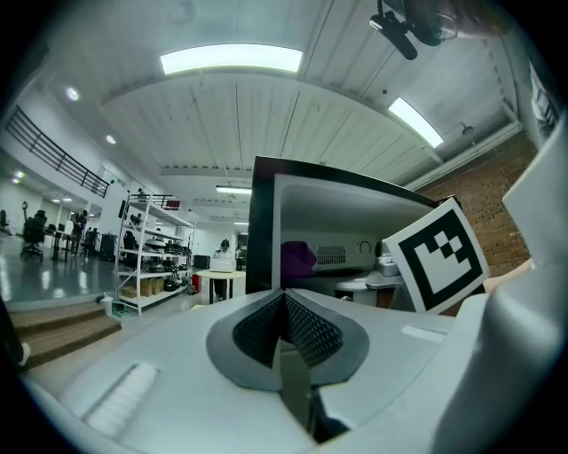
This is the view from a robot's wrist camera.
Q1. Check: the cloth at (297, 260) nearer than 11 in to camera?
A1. yes

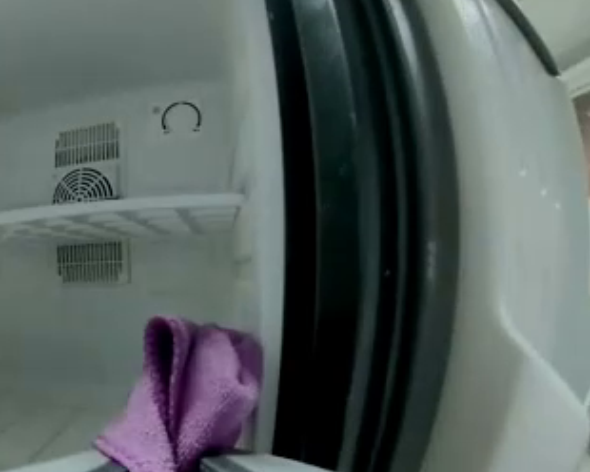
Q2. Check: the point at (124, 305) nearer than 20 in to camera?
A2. yes

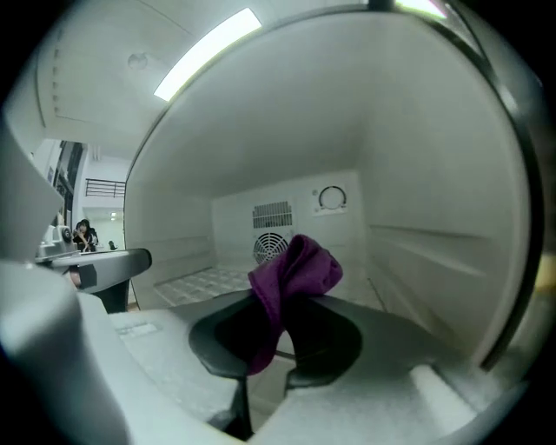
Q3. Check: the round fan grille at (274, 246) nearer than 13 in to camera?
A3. yes

